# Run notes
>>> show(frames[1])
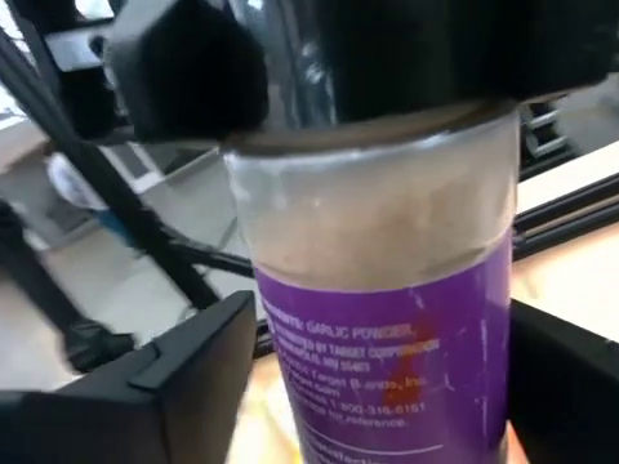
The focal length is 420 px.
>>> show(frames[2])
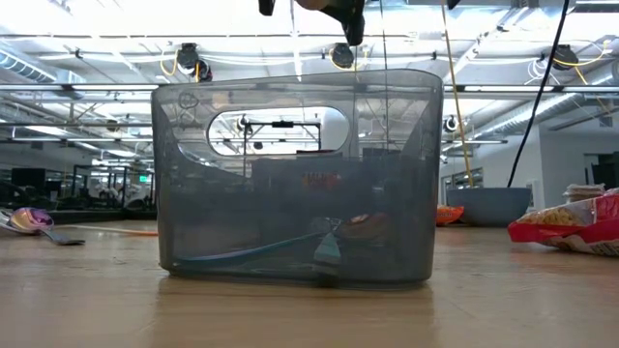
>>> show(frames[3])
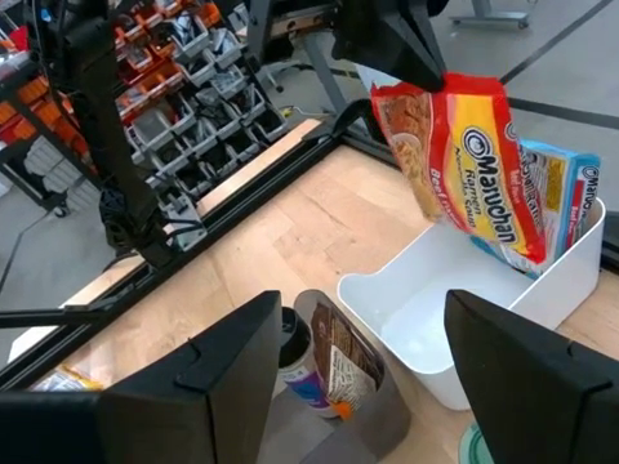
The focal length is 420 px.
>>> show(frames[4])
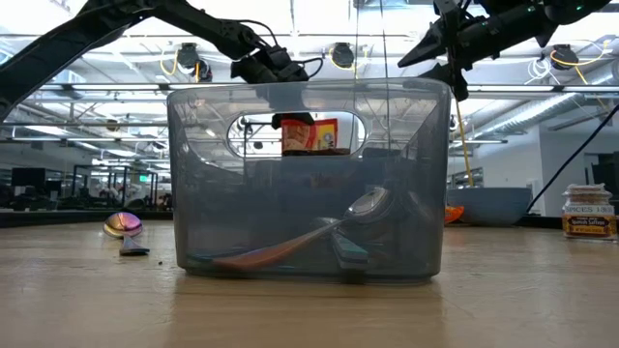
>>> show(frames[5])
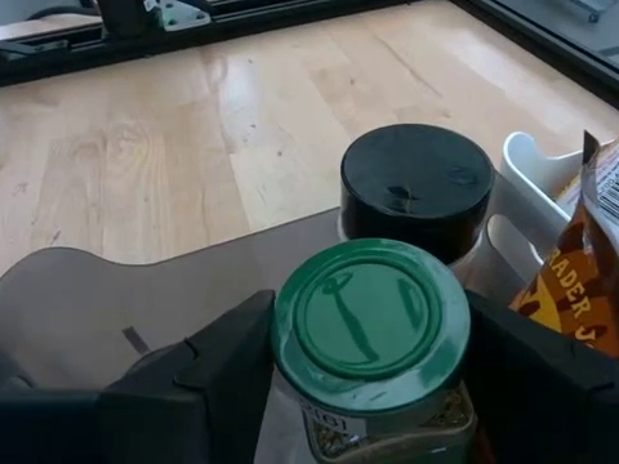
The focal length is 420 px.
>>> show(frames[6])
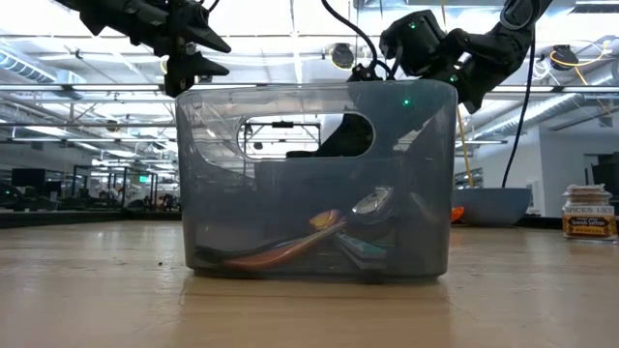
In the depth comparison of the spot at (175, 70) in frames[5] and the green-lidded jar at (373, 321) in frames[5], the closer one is the green-lidded jar at (373, 321) in frames[5].
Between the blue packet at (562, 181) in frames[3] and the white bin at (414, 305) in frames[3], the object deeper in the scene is the white bin.
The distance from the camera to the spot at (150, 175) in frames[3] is 222.0 cm.
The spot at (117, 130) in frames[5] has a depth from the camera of 36.4 cm.
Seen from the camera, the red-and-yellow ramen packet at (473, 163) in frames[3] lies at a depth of 27.3 cm.
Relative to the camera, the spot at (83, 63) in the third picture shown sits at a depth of 44.3 cm.
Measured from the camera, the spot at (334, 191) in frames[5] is 28.7 cm away.
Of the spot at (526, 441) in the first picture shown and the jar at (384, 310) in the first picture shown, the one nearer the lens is the jar at (384, 310) in the first picture shown.
